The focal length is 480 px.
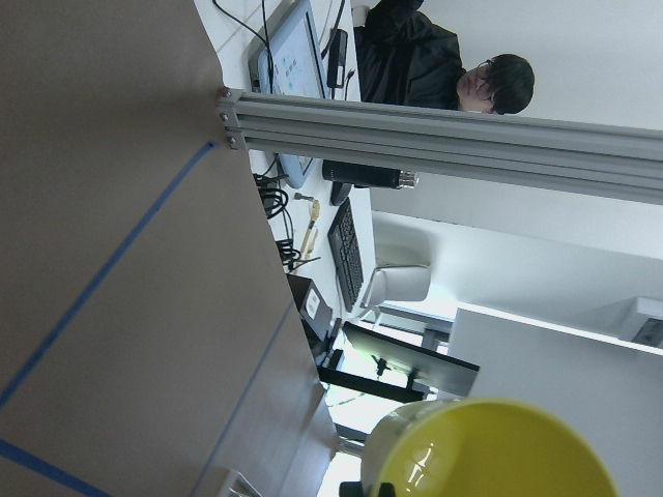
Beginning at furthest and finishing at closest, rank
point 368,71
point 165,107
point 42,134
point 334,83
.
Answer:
1. point 368,71
2. point 334,83
3. point 165,107
4. point 42,134

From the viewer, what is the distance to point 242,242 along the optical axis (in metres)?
0.66

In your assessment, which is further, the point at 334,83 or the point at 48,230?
the point at 334,83

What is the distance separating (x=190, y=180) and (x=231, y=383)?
33.0 centimetres

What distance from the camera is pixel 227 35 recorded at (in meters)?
0.70

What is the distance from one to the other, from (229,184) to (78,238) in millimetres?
226

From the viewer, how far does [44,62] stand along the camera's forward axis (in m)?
0.34

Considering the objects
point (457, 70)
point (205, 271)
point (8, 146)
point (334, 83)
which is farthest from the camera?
point (457, 70)

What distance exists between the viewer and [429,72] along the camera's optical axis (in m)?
1.65

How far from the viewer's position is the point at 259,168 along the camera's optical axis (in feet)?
2.83

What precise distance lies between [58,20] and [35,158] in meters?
0.10

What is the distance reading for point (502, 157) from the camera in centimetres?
45.3

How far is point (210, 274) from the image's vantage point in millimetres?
597

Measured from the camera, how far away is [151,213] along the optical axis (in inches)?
18.67

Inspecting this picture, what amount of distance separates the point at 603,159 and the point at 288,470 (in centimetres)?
91.5

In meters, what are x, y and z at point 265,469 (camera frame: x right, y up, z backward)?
(-0.127, -0.420, -0.925)

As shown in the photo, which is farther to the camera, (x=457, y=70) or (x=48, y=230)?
(x=457, y=70)

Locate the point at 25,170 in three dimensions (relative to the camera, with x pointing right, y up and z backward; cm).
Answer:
(-21.8, 5.8, -34.2)

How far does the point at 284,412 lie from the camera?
94.9 centimetres

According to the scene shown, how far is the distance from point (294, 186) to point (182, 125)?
1.568 feet

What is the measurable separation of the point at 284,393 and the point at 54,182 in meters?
0.66

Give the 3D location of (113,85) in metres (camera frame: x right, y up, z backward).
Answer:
(-0.182, 0.138, -0.400)

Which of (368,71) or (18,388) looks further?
(368,71)
